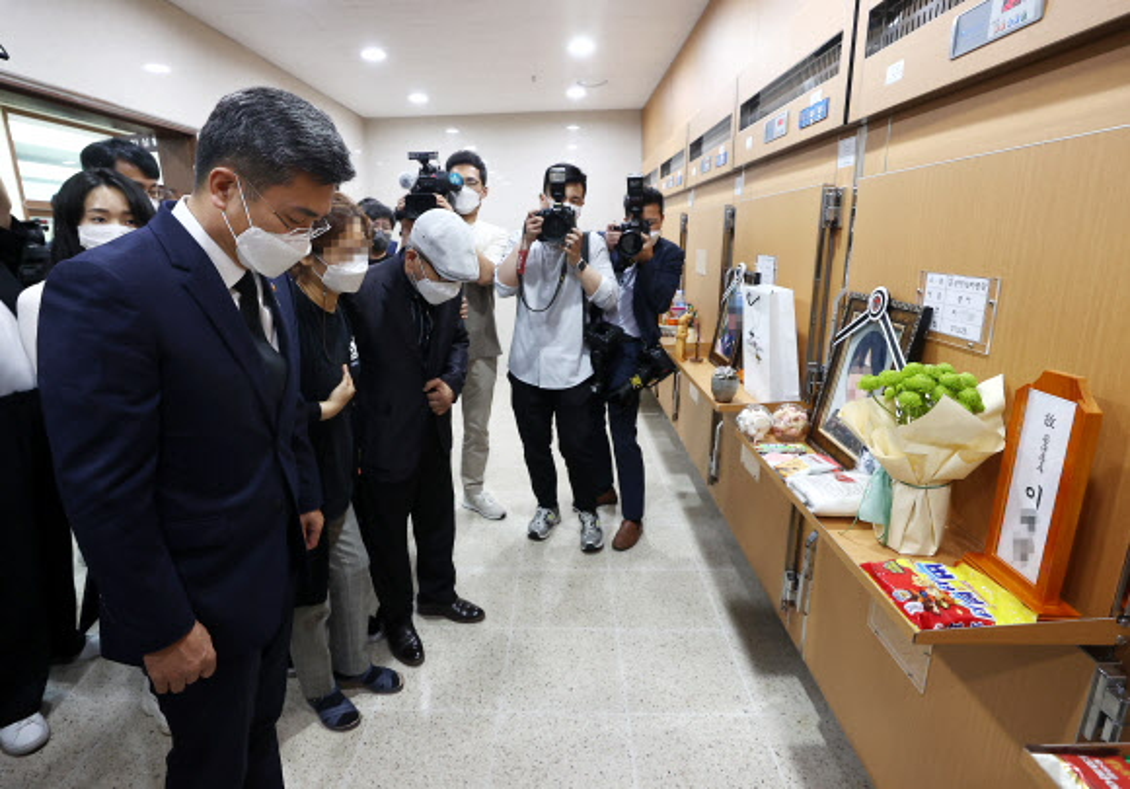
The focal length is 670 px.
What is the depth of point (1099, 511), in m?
1.083
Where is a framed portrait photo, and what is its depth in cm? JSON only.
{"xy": [862, 365], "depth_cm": 167.7}
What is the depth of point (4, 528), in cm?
180.2
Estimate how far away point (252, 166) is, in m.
1.117
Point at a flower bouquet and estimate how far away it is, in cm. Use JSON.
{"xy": [922, 447], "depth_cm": 119.6}
